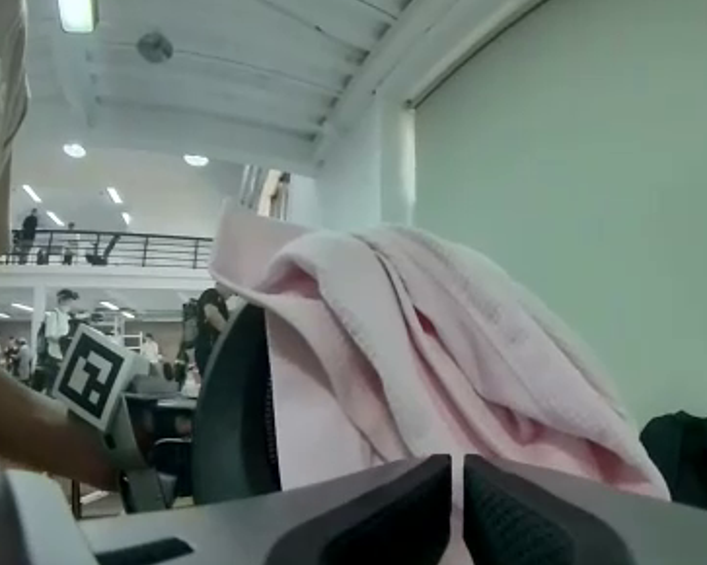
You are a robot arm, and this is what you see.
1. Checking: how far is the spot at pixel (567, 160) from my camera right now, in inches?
32.0
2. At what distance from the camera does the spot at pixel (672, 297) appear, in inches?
18.9
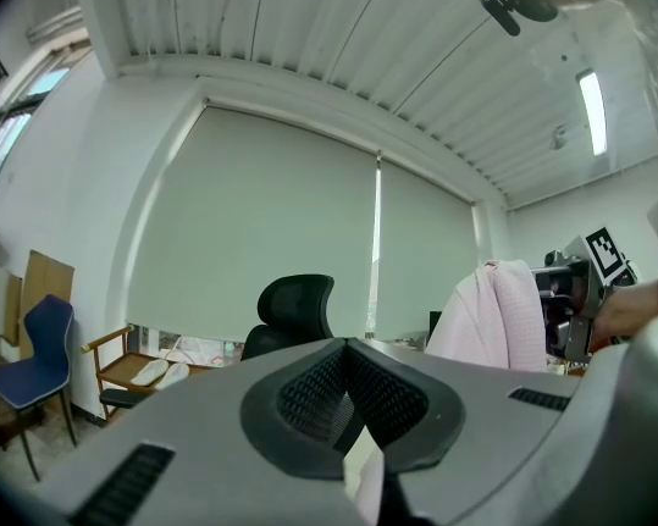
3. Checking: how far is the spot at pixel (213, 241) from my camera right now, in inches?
45.4
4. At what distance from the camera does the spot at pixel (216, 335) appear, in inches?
43.0
